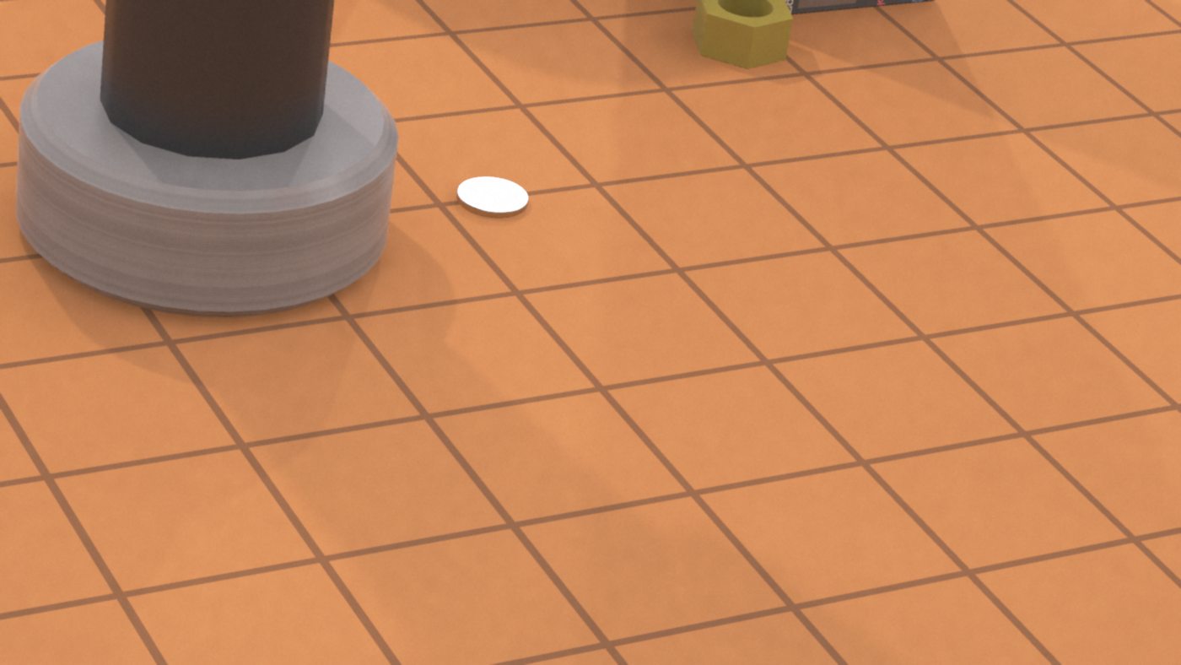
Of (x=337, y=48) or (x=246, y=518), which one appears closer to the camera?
(x=246, y=518)

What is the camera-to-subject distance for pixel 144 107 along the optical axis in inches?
30.81

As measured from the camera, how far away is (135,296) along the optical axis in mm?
784

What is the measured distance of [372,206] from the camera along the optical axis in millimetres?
800

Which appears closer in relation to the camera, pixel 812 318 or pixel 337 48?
pixel 812 318

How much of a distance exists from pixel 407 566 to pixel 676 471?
0.08 metres

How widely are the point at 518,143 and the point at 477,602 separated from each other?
0.708 feet

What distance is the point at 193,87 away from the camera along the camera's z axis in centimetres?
77.5

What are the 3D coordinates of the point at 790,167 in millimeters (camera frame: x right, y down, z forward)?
(55, -45, 898)

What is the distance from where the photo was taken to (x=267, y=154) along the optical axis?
2.595 ft

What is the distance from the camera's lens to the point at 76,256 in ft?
2.58

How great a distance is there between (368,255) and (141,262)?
6.0cm

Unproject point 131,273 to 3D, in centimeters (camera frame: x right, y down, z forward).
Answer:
(-11.0, -1.4, 78.1)

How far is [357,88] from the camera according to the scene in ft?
2.71

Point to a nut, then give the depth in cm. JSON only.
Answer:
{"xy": [742, 31], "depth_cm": 94.3}

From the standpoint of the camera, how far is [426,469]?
2.446 ft

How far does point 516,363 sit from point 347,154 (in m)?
0.07

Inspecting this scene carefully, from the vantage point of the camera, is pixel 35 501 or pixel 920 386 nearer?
pixel 35 501
